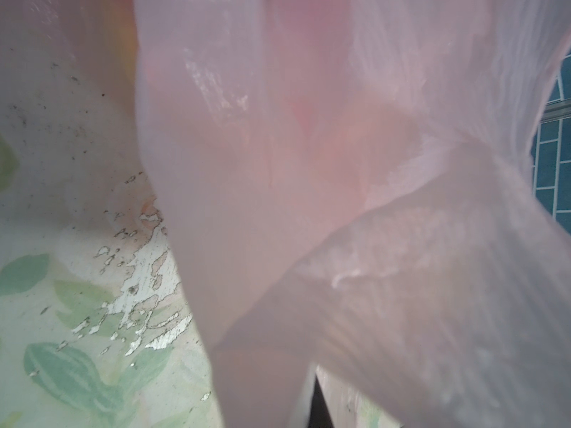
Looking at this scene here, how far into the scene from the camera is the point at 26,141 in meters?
0.143

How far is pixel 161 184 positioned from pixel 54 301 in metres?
0.088

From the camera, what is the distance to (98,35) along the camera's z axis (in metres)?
0.164

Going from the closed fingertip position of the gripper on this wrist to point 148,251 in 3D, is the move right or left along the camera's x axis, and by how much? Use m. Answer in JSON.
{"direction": "left", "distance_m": 0.100}

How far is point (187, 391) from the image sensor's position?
0.182 m

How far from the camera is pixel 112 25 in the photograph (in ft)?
0.554

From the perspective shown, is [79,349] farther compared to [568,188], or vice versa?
[568,188]

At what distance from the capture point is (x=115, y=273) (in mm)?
162

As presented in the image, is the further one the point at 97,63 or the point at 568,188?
the point at 568,188

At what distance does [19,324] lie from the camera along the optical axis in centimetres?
13.6

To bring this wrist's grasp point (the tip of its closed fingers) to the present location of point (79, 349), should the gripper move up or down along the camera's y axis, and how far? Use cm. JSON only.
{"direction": "down", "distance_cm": 2.0}

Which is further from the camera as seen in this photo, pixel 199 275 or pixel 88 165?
pixel 199 275

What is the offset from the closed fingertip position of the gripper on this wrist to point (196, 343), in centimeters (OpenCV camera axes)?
(-7.5, 3.8, 9.8)

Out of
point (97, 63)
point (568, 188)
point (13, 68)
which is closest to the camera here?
point (13, 68)

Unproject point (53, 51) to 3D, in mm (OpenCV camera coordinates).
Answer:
(-131, -86, 152)

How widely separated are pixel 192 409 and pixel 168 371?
38mm

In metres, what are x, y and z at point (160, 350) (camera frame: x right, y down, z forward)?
(-0.091, 0.093, 0.174)

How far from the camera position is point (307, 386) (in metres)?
0.073

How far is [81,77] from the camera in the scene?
0.521ft

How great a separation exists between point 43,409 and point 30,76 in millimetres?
176

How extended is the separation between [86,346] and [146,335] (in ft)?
0.107

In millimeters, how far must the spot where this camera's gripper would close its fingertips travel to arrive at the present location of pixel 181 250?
130

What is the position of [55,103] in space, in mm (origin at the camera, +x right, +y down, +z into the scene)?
(-131, -59, 151)

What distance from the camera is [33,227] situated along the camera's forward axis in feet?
0.467

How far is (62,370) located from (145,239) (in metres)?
0.084

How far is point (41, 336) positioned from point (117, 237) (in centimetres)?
6.3

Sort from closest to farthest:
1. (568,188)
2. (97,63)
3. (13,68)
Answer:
(13,68) → (97,63) → (568,188)
